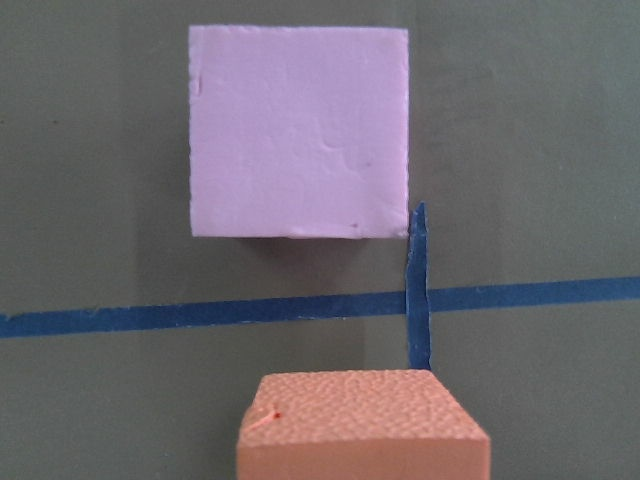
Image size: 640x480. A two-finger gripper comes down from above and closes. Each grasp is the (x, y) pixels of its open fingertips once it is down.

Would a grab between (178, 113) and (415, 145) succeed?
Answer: Yes

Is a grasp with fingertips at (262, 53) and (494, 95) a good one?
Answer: No

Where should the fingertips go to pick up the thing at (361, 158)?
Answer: [[176, 150], [418, 152]]

